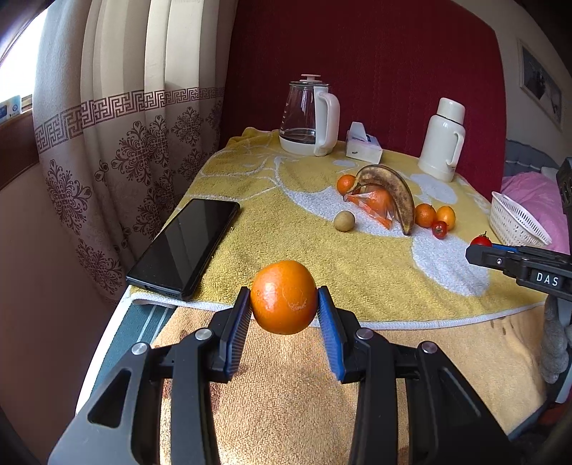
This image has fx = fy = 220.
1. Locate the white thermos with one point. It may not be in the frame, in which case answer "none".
(440,142)
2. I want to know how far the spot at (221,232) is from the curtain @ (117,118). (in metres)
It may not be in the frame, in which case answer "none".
0.355 meters.
